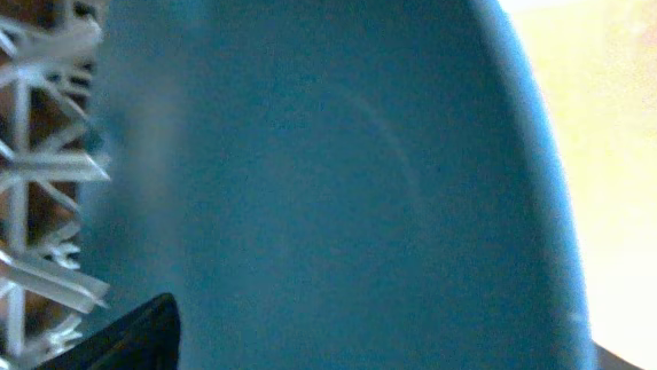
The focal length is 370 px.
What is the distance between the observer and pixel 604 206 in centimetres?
40.3

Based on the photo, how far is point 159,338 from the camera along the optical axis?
0.081 m

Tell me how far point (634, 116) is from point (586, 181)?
0.268 ft

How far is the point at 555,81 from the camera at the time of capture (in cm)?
42.4

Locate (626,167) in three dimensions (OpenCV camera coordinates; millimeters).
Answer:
(320, -18, 396)

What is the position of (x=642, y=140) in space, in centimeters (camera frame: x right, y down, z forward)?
(33.3, -4.7, 39.1)

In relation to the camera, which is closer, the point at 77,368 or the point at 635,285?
the point at 77,368

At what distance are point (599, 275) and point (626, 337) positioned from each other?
6.7 centimetres

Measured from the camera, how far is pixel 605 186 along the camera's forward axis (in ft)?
1.323

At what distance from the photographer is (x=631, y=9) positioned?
1.304 ft

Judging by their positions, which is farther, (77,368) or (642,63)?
(642,63)

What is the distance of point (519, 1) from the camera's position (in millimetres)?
441

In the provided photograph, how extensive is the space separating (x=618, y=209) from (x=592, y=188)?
0.032m

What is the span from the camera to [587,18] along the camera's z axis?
0.412 metres

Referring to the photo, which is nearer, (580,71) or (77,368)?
(77,368)

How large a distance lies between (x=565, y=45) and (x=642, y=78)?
0.083 m

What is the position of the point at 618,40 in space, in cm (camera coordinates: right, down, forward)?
(31.4, -15.6, 40.1)

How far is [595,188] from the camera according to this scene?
1.335ft

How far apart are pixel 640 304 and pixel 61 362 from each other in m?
0.504

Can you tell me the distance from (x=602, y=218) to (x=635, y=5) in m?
0.230

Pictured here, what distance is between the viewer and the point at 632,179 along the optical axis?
1.291 ft
